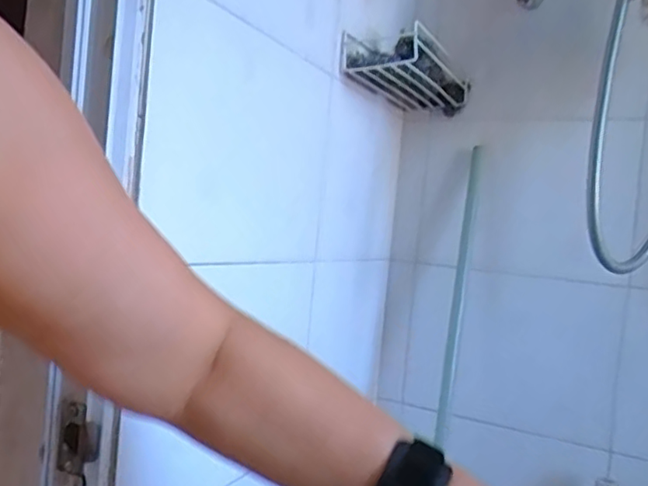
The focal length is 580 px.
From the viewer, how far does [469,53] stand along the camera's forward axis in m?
1.103

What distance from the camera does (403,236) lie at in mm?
1039

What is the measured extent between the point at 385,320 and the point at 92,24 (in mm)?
738

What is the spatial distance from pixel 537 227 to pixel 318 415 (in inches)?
26.39

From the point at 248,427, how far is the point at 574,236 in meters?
0.666

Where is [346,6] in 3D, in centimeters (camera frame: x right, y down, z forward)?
(3.1, -32.7, 80.0)

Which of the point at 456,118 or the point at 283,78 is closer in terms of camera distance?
the point at 283,78

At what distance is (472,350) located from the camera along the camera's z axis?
3.603 feet

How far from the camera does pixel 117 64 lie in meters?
0.475

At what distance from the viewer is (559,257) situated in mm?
886

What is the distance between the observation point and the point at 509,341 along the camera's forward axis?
103.8 centimetres

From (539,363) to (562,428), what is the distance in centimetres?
11.5

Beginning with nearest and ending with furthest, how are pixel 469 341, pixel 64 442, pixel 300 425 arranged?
pixel 300 425 → pixel 64 442 → pixel 469 341

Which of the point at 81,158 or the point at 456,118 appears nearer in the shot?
the point at 81,158

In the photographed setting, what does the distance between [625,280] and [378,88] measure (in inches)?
18.53

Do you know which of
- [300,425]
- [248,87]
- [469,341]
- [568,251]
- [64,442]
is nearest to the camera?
[300,425]

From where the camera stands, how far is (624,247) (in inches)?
41.58

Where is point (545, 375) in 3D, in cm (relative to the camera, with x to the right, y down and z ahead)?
(38.4, 22.9, 100.2)

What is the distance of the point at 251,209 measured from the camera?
744 mm

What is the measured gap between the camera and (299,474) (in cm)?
35.5

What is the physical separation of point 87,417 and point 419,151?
744mm

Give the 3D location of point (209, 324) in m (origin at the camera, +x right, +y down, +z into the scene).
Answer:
(-0.069, 0.049, 0.347)

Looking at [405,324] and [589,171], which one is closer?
[589,171]
